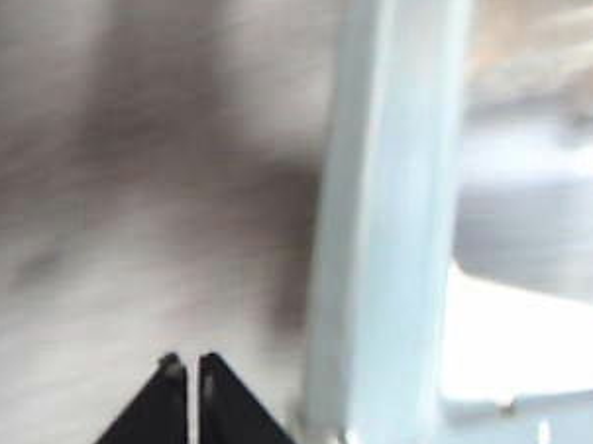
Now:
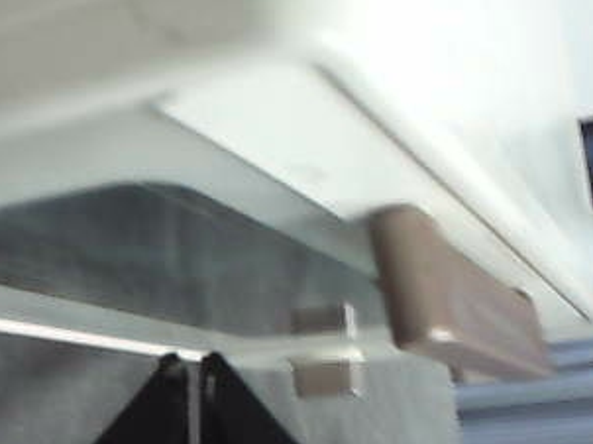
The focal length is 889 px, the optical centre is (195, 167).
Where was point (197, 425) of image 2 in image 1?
on the gripper
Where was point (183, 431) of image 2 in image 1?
on the gripper
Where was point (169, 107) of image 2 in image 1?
out of view
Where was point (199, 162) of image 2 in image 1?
out of view
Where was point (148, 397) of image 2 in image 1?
on the gripper
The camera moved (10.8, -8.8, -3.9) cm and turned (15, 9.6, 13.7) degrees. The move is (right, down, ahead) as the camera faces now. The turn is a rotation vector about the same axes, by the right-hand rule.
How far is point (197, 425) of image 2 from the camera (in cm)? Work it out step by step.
In image 1: it moves with the camera, so can't triangulate
Depth ≈ 10.4 cm
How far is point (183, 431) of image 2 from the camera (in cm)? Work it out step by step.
In image 1: it moves with the camera, so can't triangulate
Depth ≈ 9.9 cm
